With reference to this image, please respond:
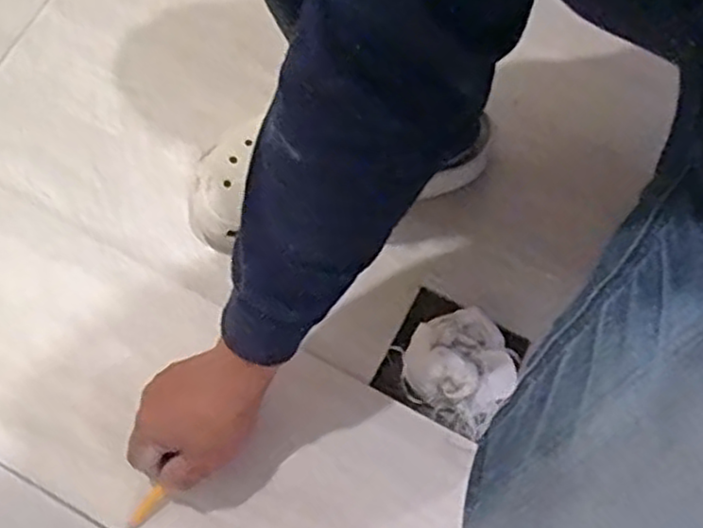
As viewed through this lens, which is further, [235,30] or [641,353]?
[235,30]

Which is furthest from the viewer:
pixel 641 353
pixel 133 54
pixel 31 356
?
pixel 133 54

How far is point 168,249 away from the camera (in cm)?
65.5

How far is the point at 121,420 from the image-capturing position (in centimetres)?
61.0

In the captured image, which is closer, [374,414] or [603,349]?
[603,349]

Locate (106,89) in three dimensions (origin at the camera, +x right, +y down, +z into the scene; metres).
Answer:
(-0.241, -0.172, 0.712)

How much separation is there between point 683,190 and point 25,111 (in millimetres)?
599

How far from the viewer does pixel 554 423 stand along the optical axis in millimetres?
313

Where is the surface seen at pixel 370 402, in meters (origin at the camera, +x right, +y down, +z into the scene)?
(0.016, 0.116, 0.617)

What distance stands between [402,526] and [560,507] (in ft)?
1.069

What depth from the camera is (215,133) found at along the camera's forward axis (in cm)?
70.3

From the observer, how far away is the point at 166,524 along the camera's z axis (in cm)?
57.3

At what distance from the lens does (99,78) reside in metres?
0.720

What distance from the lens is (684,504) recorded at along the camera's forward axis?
0.274 meters

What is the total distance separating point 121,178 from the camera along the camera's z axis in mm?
683

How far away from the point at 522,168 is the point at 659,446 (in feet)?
1.366

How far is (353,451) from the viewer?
603mm

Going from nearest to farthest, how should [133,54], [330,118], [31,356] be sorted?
[330,118] < [31,356] < [133,54]

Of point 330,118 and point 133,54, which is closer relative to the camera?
point 330,118

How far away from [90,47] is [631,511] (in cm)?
66.6

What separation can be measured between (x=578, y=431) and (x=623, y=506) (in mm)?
33

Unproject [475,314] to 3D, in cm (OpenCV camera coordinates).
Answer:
(10.3, 4.2, 62.1)

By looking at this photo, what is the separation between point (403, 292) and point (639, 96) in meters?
0.274
